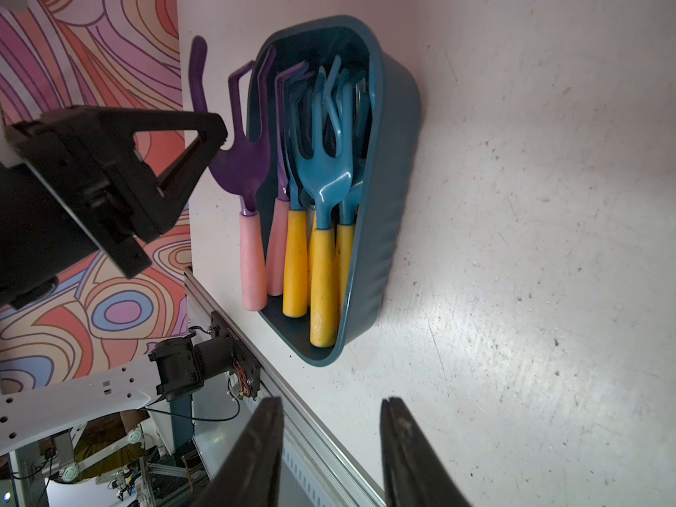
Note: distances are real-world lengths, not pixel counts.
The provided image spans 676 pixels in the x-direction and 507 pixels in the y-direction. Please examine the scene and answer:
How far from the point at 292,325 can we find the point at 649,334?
0.257m

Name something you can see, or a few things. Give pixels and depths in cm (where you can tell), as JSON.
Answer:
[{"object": "purple rake", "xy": [247, 175], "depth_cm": 24.1}, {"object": "teal storage box", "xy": [388, 184]}]

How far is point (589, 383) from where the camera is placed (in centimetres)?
16.2

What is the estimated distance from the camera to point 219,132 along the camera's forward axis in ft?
0.660

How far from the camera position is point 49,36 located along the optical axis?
0.497m

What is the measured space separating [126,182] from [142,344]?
0.751 metres

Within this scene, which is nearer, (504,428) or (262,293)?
(504,428)

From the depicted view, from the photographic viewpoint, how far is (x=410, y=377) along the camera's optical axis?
25.4 centimetres

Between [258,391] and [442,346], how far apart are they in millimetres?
389

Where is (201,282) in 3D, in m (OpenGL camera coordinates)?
(-0.310, -0.062, -0.647)

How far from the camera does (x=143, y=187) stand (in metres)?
0.163

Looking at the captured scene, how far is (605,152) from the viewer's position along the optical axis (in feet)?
0.473

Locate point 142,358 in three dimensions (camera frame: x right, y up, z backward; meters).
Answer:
(-0.311, -0.155, -0.453)

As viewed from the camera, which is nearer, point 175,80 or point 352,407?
point 352,407

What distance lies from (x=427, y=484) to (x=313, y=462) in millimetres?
403

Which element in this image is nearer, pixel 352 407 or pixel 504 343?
pixel 504 343

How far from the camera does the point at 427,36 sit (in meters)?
0.201

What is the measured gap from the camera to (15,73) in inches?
19.10
